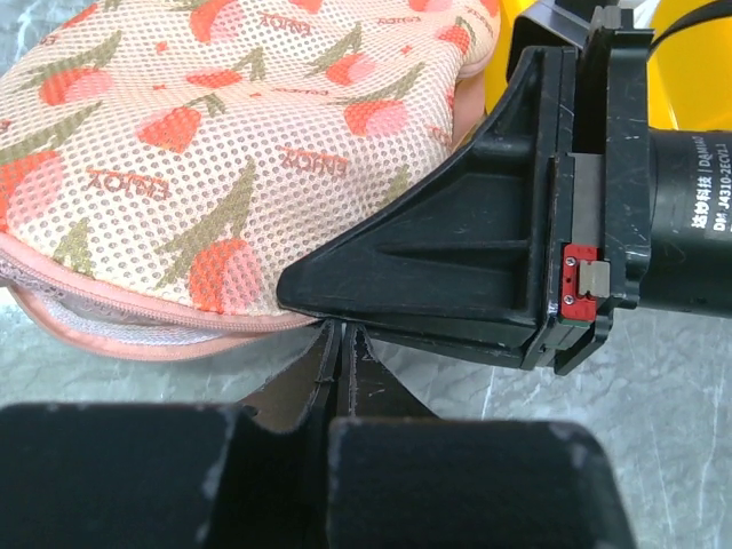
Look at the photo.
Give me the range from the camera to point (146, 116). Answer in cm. 13.0cm, roughly.
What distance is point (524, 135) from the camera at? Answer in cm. The camera is 14.3cm from point (524, 135).
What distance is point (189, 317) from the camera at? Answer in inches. Roughly 4.9in from the viewpoint.
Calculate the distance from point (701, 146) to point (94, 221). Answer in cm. Straight line: 16.6cm.
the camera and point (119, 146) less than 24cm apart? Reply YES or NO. YES
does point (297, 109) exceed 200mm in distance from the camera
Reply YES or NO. NO
